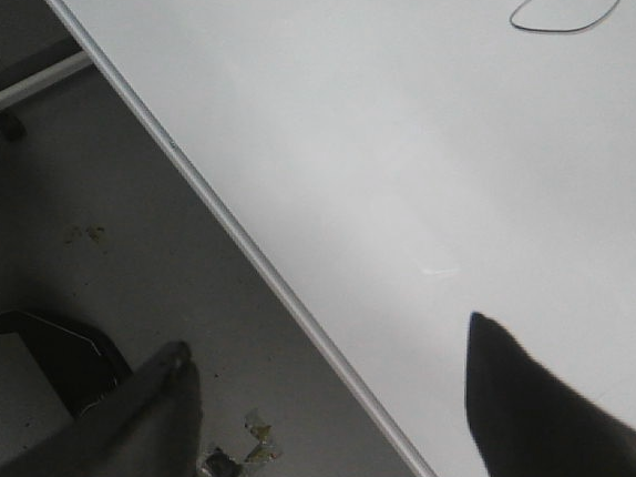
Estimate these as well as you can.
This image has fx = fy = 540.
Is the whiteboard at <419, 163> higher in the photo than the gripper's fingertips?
Yes
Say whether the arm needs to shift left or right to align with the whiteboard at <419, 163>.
right
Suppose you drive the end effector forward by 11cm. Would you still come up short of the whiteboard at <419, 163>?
Yes
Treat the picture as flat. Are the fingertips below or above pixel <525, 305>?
Below
